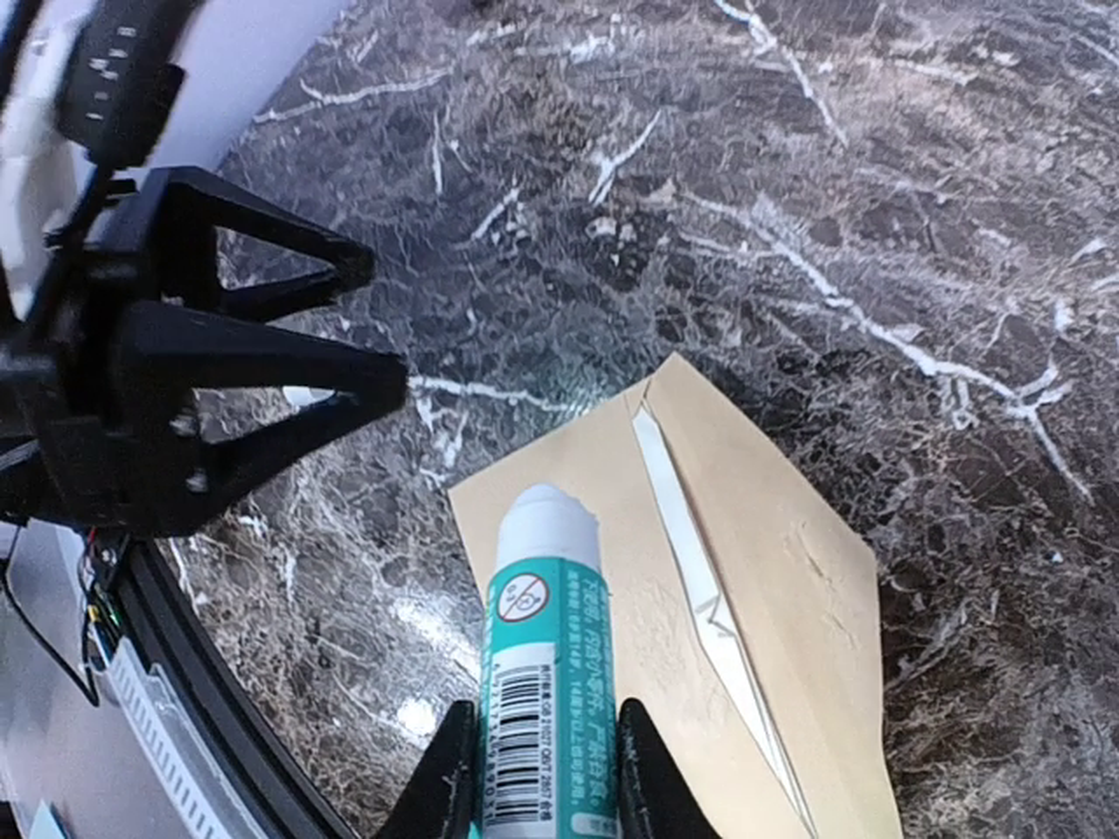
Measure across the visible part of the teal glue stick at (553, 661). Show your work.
Real size ≈ 2.1 cm
Edge pixels: (480, 663), (612, 661)
Size in pixels = √((612 - 480)² + (663 - 661)²) = 132 px
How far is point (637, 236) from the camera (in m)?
0.283
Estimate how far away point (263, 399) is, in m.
0.370
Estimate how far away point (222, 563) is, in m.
0.340
